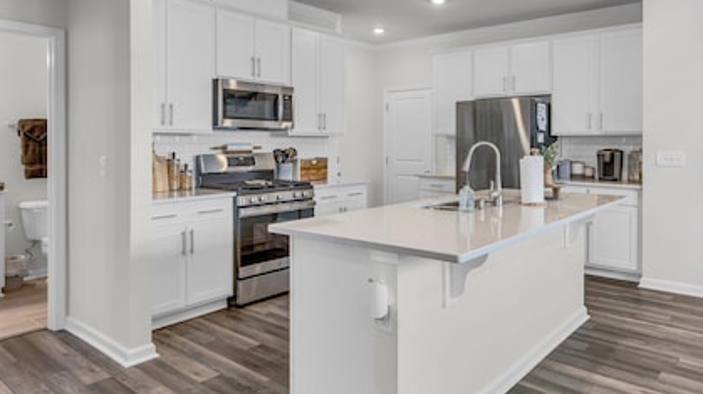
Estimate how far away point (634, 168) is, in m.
5.11
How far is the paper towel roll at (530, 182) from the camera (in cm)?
312.3
